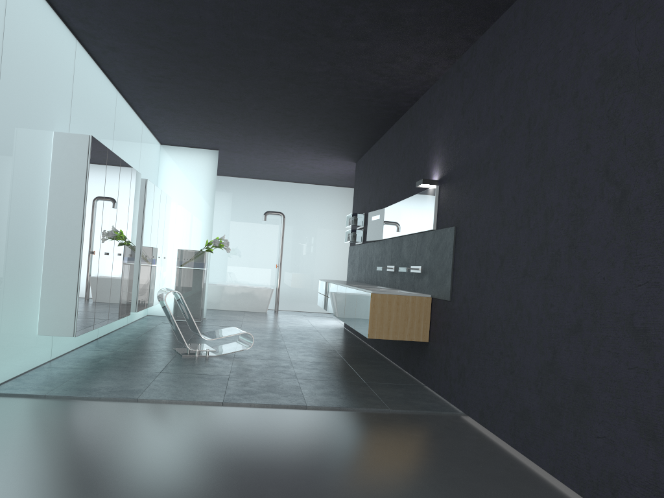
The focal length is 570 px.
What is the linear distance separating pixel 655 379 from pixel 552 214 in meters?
1.51

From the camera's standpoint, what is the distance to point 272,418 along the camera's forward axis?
16.2 feet

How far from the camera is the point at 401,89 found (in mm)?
7724

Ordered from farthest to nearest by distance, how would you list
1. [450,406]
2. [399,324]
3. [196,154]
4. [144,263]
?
[196,154] → [144,263] → [399,324] → [450,406]

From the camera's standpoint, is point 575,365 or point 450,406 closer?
point 575,365

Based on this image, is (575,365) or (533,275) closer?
(575,365)

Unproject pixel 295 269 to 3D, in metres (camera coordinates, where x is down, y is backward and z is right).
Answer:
(0.23, -16.89, -1.08)

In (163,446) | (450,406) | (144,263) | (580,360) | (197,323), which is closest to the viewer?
(580,360)

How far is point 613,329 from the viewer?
133 inches

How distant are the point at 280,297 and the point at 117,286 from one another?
9.02 meters

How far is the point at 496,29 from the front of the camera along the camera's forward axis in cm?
549

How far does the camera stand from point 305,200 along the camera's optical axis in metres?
16.9

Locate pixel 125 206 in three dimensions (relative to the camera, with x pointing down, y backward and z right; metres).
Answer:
(-0.78, -8.11, -2.91)

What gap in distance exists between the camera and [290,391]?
5.97 meters

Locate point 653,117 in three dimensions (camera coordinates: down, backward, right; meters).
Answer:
(-0.79, -3.16, 1.77)

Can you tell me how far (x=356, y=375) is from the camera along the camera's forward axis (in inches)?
284

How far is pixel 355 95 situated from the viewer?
816 cm

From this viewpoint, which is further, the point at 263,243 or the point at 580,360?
the point at 263,243

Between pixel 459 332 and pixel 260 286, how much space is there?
11414 millimetres

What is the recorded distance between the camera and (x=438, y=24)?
5.68 meters

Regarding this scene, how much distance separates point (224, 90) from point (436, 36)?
3.59m

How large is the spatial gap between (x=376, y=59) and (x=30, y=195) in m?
4.05

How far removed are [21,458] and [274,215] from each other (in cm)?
1347
